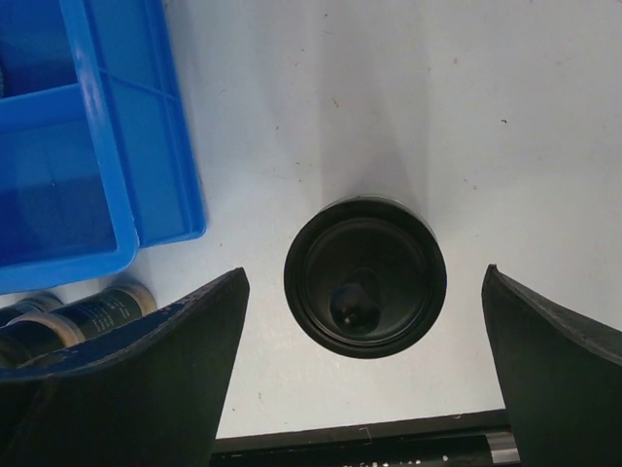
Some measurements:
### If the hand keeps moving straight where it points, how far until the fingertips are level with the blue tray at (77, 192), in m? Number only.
0.109

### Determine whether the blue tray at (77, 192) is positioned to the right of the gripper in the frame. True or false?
false

